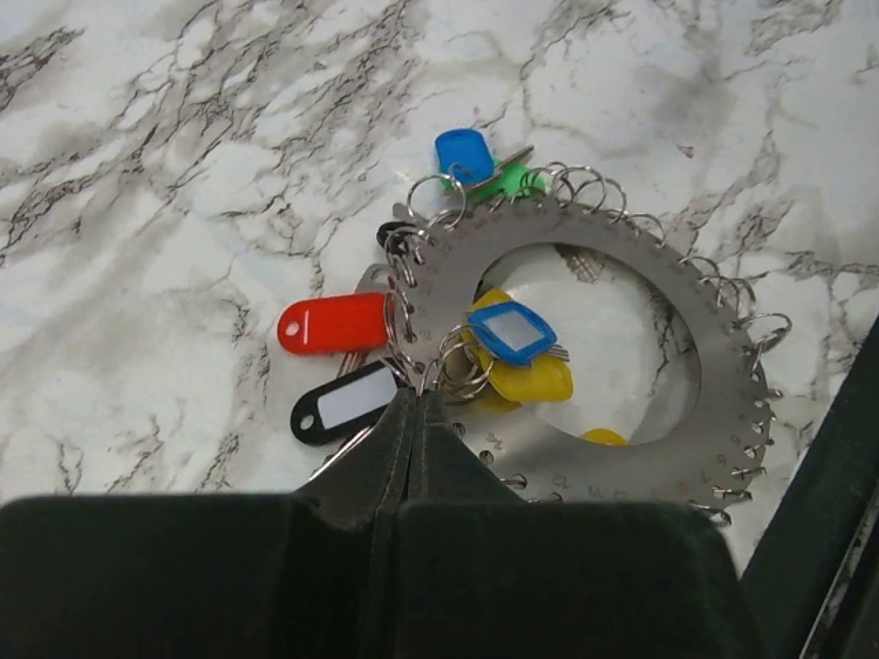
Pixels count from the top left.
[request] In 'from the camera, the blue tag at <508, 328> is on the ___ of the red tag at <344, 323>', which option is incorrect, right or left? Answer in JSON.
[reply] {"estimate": "left"}
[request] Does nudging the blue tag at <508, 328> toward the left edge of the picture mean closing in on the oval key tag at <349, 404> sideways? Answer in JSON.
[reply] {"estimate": "yes"}
